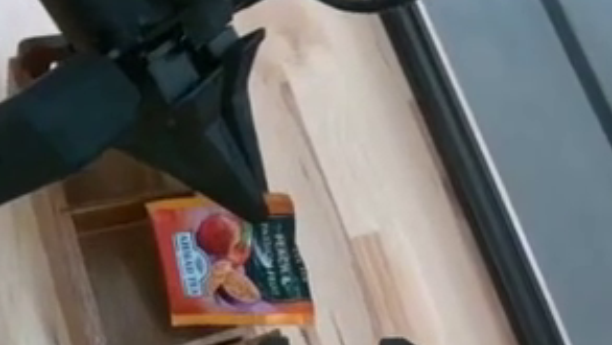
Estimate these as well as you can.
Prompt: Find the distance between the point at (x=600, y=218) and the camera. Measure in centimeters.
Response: 178.4 cm

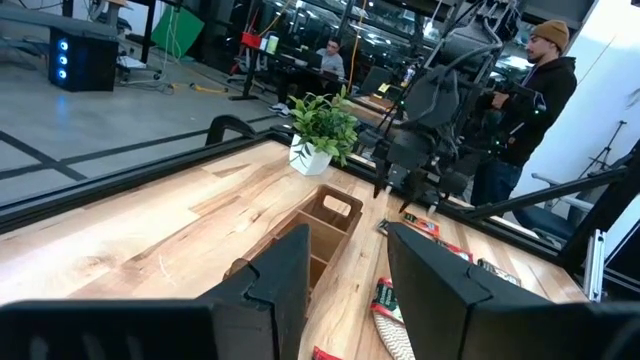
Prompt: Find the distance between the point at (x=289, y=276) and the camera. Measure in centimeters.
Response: 7.1 cm

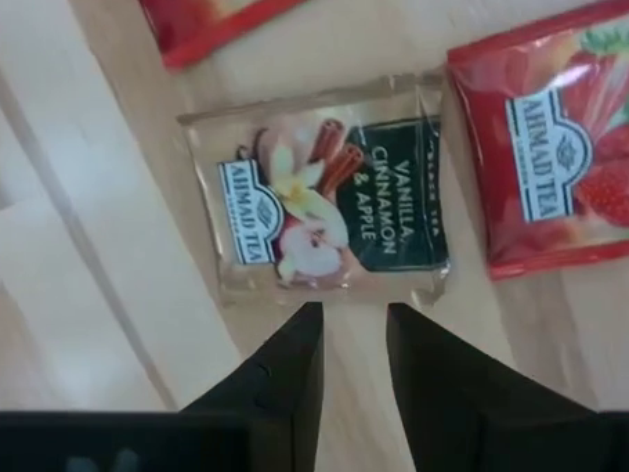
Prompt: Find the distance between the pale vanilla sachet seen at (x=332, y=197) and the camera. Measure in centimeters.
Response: 13.1 cm

